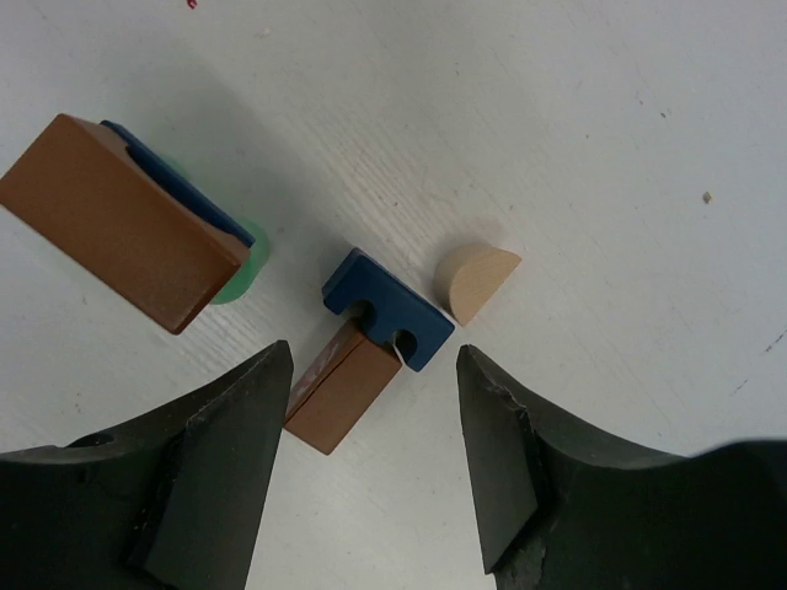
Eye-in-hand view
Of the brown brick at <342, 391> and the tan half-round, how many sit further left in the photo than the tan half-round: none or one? One.
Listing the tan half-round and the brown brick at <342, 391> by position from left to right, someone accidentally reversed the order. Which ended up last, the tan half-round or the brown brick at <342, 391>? The brown brick.
